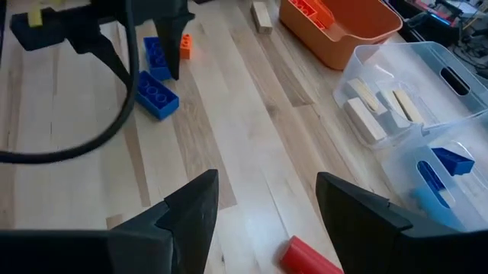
With y measured downward from the top of the image, whose center has the higher y number, the blue block at pixel (156,98) or the orange block at pixel (187,53)?
Answer:
The blue block.
If this photo were rotated 180 degrees, would the blue block at pixel (156,98) end up right of centre?
Answer:
Yes.
